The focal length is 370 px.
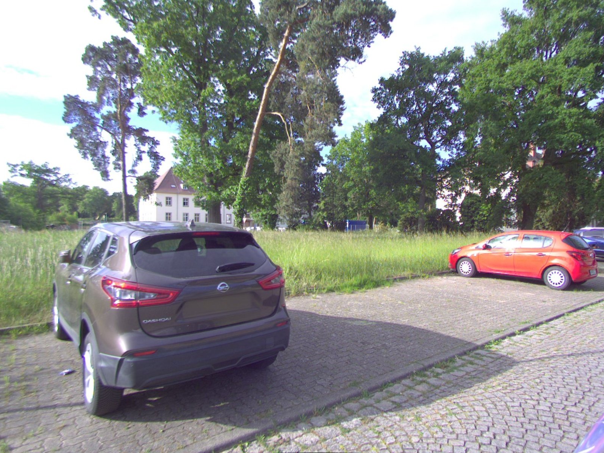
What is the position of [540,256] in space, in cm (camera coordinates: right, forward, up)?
(636, 969, -77)

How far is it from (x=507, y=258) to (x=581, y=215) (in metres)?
50.3

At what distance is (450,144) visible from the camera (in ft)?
128

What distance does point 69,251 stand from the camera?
15.6ft

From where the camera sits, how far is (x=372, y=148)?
117 feet

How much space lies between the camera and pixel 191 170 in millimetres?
30010

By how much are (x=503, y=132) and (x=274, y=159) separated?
89.0 feet

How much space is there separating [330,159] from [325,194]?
17.3 ft

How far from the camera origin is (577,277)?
29.9ft

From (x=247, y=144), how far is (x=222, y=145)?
3.37 meters

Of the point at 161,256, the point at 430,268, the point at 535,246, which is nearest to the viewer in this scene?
the point at 161,256

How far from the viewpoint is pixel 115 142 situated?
41652mm

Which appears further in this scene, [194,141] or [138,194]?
[138,194]

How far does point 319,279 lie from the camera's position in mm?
9257

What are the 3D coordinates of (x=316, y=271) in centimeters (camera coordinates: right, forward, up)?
(37, 955, -110)

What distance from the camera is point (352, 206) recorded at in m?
59.0

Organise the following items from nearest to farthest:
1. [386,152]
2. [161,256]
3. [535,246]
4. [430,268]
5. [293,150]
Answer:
[161,256]
[535,246]
[430,268]
[293,150]
[386,152]

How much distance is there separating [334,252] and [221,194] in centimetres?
2151

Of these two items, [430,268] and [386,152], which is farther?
[386,152]

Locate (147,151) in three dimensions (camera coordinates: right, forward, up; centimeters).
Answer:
(-1737, 4292, 807)

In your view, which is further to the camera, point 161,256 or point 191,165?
point 191,165

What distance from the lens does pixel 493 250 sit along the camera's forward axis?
35.2ft

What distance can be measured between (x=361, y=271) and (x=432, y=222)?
3482 centimetres
